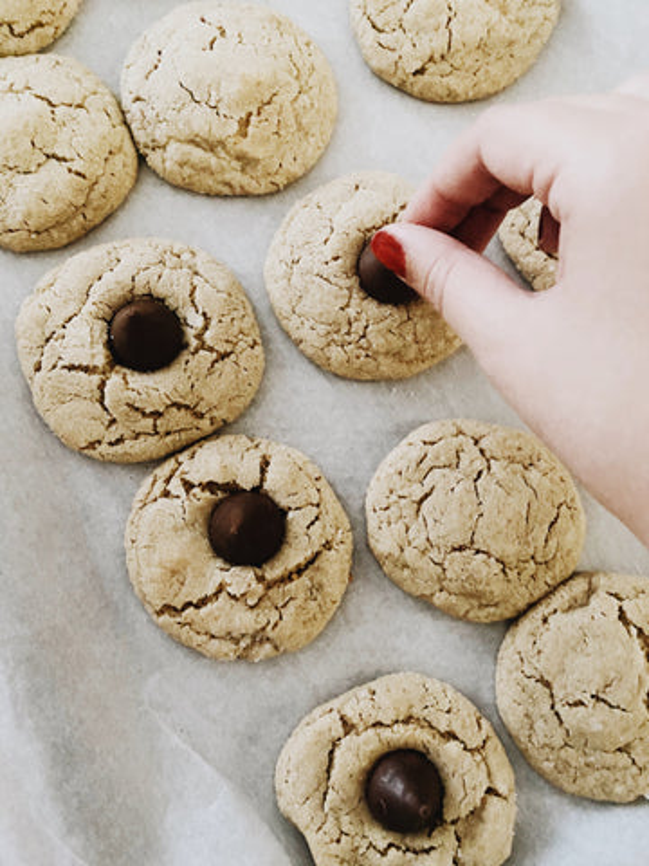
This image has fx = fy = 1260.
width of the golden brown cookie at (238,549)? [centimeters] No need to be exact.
6 cm.
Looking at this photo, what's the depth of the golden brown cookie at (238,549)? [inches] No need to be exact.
14 in.
